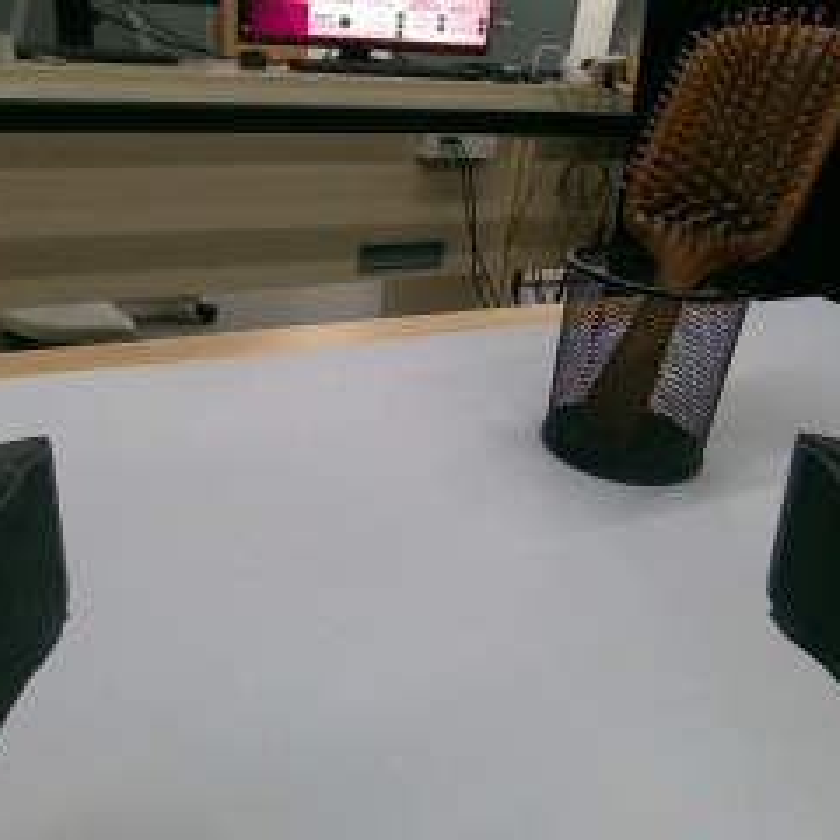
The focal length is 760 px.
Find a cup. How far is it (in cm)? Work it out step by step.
Pixel: (649, 337)
Edge pixels: (613, 476), (660, 289)
Size in the image = √((660 − 613)² + (476 − 289)²) = 193 px
Real size ≈ 9.4 cm
Distance from the camera = focal length × real size / size in the image = 760 × 9.4 / 193 = 37.0 cm
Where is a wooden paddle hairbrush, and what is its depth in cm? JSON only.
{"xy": [768, 78], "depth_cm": 36.1}
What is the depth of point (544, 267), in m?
1.864
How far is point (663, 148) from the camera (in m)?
0.382
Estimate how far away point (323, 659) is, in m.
0.256
